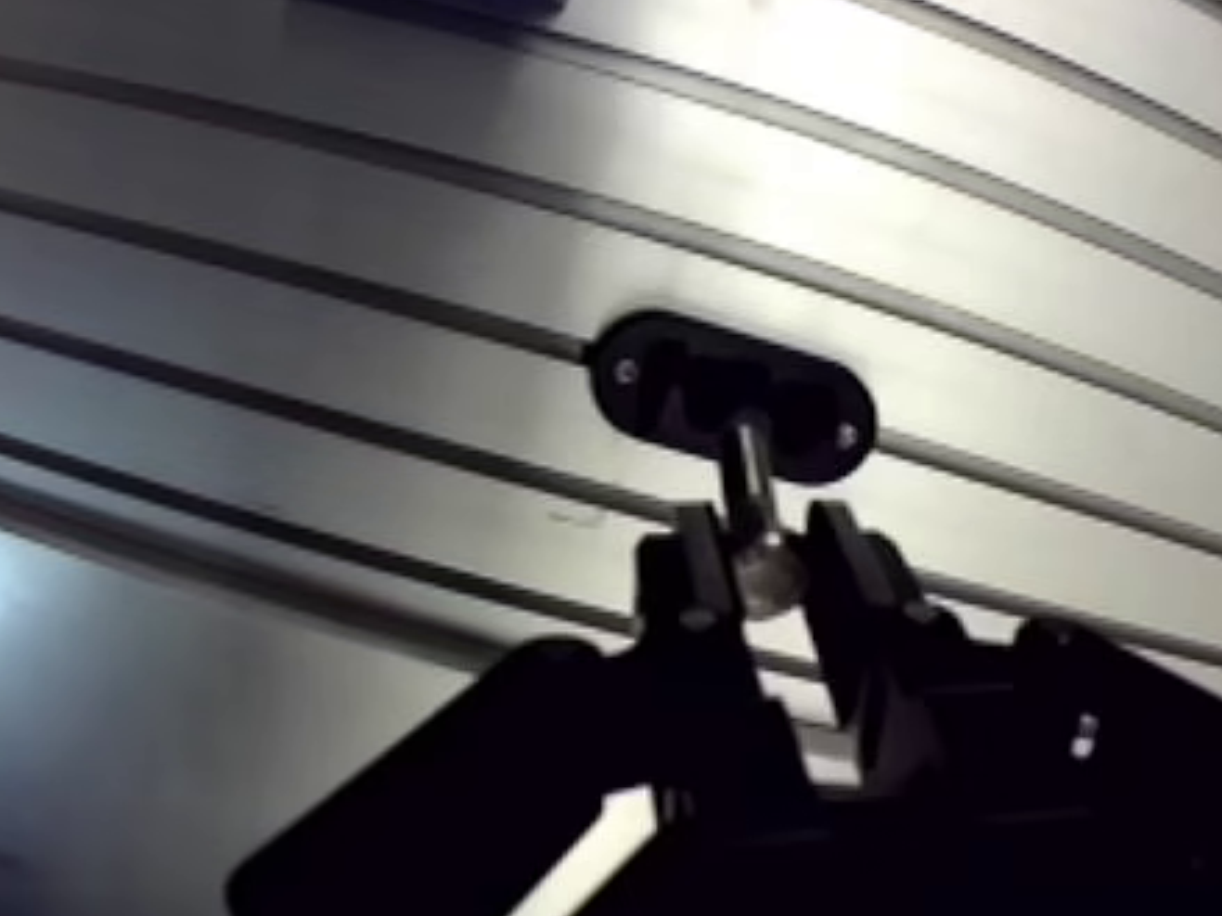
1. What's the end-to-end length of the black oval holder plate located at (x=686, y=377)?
4.2 inches.
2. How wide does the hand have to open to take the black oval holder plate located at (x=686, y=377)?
1.7 inches.
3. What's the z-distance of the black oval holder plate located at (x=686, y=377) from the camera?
14.0 inches.
